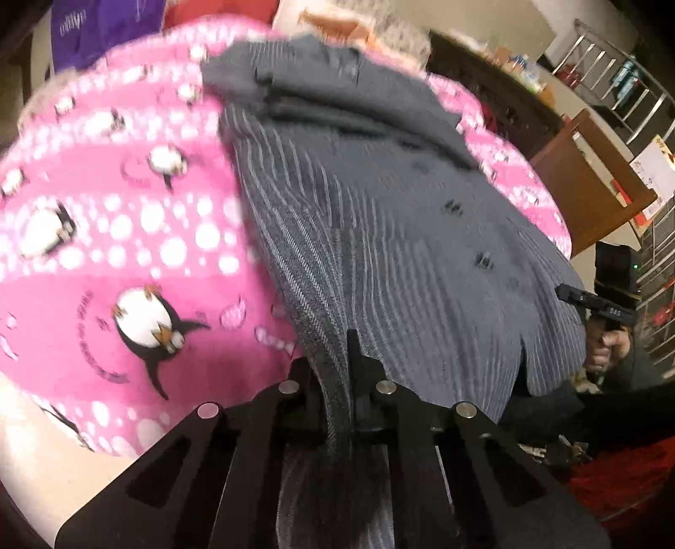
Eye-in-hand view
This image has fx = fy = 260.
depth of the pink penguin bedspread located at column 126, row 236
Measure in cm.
Approx. 12.9 cm.
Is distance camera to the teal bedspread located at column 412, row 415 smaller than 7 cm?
Not in this picture.
